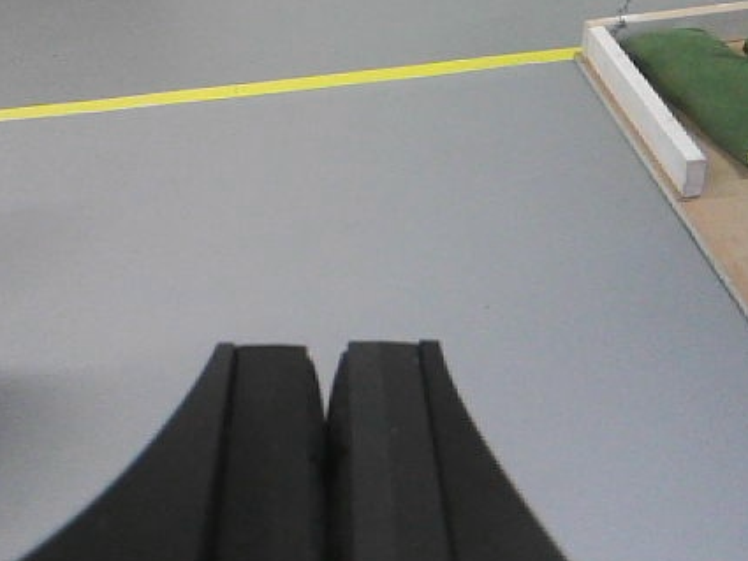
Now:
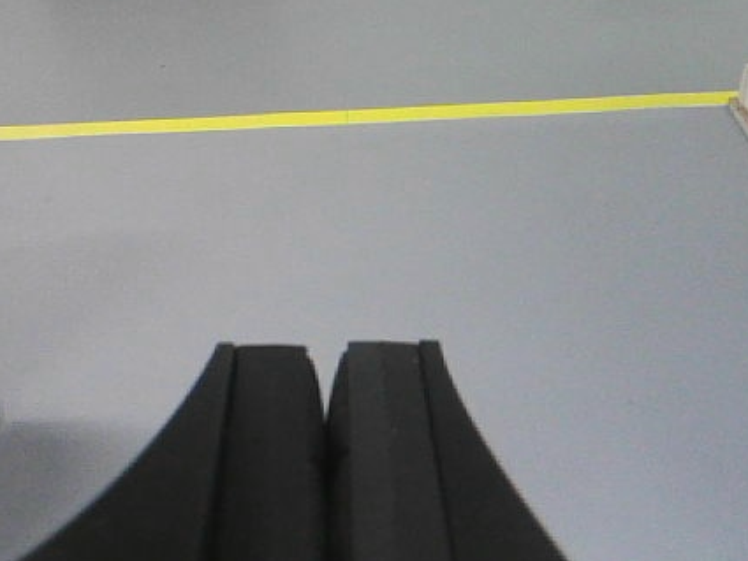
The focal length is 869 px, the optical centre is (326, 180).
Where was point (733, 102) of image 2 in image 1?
[578, 56]
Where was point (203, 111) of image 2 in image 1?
[97, 94]
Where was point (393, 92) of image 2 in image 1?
[278, 66]
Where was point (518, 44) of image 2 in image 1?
[391, 18]
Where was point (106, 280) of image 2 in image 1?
[11, 249]
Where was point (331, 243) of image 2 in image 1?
[224, 201]
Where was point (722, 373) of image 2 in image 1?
[567, 278]
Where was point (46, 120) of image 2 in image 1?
out of view
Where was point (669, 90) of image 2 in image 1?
[525, 49]
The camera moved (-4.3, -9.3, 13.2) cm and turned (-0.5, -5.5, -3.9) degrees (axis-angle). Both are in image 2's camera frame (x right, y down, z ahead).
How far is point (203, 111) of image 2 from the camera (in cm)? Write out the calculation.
Same point in image 1: (97, 94)
Lens distortion: small
Corrected for the turn = (97, 94) rotated by (0.5, 5.5, 3.9) degrees = (190, 76)
Disparity in y = 76 - 111 = -35 px
Pixels from centre = 76 - 180 = -104 px
Depth = (focal length * move down - pixels from centre * move ahead) / disparity = (869 * (-9.3) - (-104) * 13.2) / (-35) = (-8081.7 - (-1372.8)) / (-35) = -6708.9 / (-35) = 191.7 cm
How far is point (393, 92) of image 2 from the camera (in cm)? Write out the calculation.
Same point in image 1: (278, 66)
Lens distortion: small
Corrected for the turn = (278, 66) rotated by (0.5, 5.5, 3.9) degrees = (370, 58)
Disparity in y = 58 - 92 = -34 px
Pixels from centre = 58 - 180 = -122 px
Depth = (focal length * move down - pixels from centre * move ahead) / disparity = (869 * (-9.3) - (-122) * 13.2) / (-34) = (-8081.7 - (-1610.4)) / (-34) = -6471.3 / (-34) = 190.3 cm
